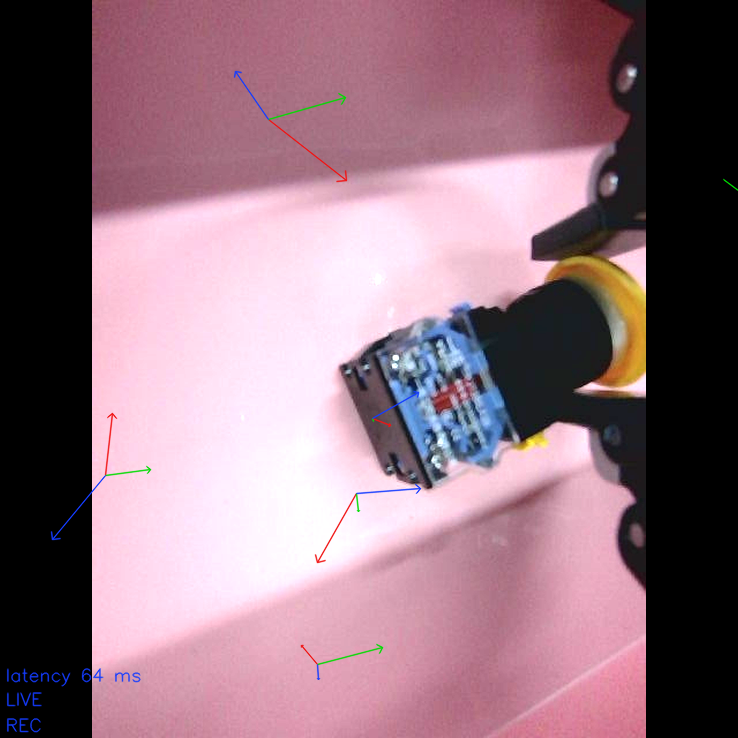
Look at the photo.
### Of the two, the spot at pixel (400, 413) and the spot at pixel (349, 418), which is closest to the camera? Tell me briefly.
The spot at pixel (400, 413) is nearer the lens.

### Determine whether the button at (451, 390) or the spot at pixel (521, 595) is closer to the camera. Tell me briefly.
the button at (451, 390)

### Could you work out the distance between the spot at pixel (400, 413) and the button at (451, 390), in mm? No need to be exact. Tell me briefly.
Close to 13 millimetres.

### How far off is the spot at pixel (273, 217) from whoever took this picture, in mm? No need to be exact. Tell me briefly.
The depth is 140 millimetres.

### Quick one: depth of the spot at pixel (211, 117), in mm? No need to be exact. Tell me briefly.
Roughly 137 millimetres from the viewpoint.

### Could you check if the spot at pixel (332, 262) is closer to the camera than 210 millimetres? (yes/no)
yes

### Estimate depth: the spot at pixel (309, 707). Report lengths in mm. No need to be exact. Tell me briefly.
Around 129 millimetres.

